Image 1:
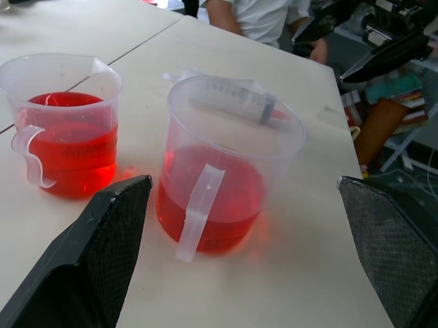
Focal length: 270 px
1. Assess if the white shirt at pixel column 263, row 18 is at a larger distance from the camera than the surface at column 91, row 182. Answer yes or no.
yes
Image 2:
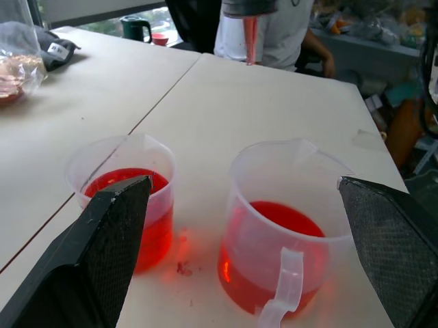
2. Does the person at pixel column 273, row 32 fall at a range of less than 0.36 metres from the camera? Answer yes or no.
no
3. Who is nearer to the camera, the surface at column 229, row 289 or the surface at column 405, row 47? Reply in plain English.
Pretty sure it's the surface at column 229, row 289.
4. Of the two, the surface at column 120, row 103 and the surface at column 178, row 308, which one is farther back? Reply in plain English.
Looks like the surface at column 120, row 103.
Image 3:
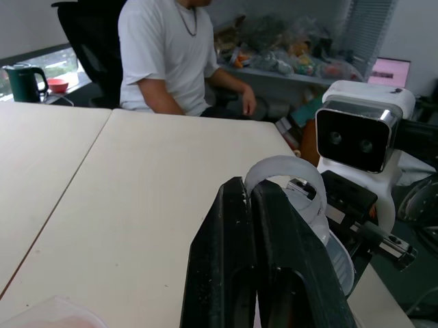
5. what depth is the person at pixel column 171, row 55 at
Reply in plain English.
The depth is 0.867 metres.
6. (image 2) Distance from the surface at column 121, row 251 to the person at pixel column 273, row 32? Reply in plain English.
About 0.949 metres, straight-line.
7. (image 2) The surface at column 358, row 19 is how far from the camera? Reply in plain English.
That's 1.239 metres.
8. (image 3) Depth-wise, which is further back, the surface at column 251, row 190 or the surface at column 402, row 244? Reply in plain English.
The surface at column 402, row 244 is the more distant one.
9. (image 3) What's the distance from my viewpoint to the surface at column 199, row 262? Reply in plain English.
Close to 0.062 metres.
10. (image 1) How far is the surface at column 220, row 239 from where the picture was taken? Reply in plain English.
About 0.189 metres from the camera.
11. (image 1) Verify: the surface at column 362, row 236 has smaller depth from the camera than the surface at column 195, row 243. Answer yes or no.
yes
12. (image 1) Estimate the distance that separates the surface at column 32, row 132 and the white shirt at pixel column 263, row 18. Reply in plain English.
Straight line: 0.899 metres.
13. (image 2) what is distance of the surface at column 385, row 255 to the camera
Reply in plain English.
Roughly 0.073 metres.
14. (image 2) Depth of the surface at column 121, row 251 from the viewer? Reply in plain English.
The camera is 0.073 metres from the surface at column 121, row 251.
